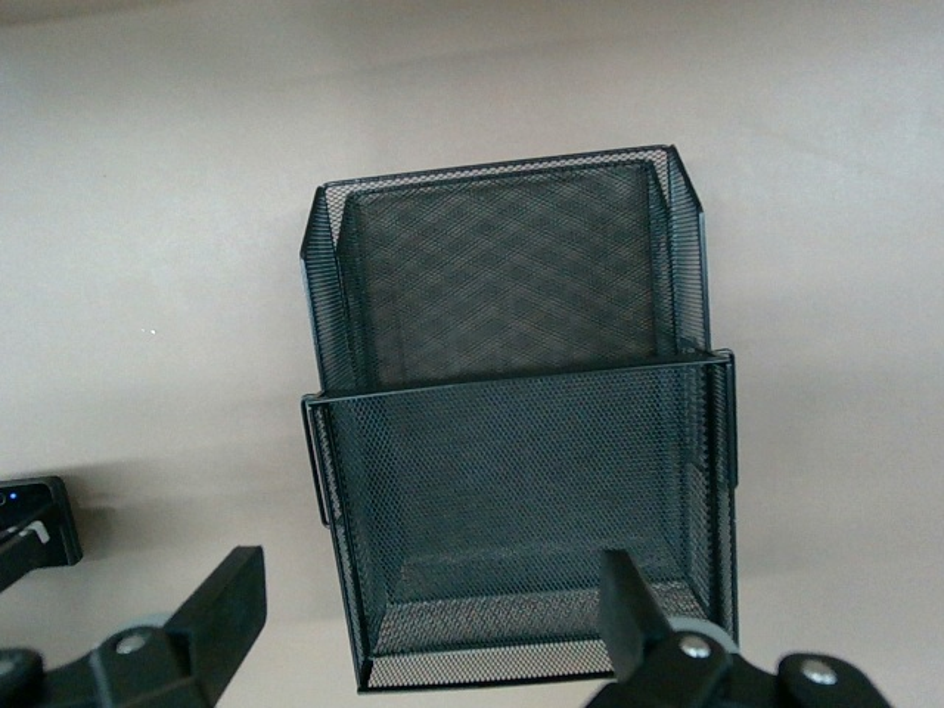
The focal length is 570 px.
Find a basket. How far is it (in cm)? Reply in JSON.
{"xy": [516, 415], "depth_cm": 47.5}
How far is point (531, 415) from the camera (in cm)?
47.4
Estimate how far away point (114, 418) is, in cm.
50.4
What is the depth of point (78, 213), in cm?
47.3
